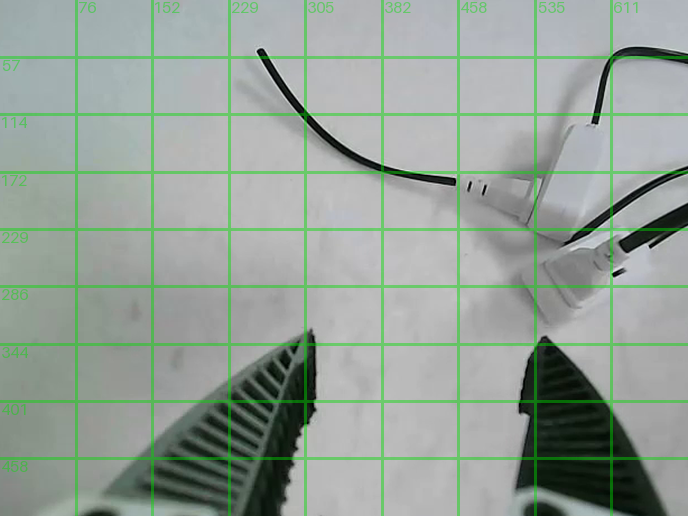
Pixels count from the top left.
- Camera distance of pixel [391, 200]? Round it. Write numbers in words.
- twenty-five centimetres
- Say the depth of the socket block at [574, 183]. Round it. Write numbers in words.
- twenty-two centimetres
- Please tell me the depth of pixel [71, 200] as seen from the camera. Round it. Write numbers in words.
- twenty-six centimetres
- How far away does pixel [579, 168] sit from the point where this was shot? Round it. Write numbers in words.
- twenty-three centimetres
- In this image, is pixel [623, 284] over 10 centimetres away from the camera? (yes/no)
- yes
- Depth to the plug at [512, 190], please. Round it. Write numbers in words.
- twenty-three centimetres
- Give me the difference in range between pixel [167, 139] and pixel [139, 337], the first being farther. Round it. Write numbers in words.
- four centimetres
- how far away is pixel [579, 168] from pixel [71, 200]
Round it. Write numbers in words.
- twenty-four centimetres
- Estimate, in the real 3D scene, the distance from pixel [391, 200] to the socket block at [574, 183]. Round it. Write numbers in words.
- eight centimetres
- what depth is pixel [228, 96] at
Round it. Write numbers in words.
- twenty-eight centimetres
